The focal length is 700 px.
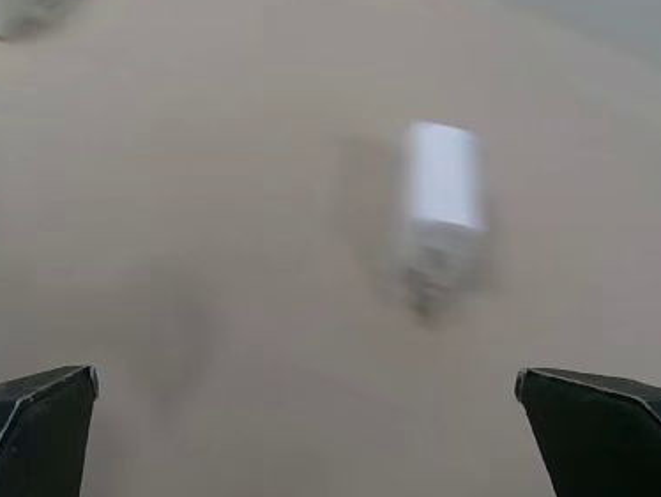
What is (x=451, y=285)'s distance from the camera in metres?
0.202

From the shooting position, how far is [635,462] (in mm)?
77

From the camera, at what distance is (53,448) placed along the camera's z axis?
7.9cm

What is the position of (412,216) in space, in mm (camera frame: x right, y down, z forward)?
(21, -8, 187)

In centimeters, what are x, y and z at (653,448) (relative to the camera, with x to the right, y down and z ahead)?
(3.3, 2.1, 7.4)

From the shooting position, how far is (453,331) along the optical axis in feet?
0.629

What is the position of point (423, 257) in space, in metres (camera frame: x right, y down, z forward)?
(0.025, 0.003, 0.193)

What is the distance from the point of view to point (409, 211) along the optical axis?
0.190 meters

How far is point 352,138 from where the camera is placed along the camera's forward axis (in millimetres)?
231

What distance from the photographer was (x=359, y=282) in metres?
0.197

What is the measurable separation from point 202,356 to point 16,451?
0.100 m

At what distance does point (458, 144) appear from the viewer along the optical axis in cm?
20.6

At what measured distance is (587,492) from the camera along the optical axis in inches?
3.40

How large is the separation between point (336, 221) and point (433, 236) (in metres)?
0.034
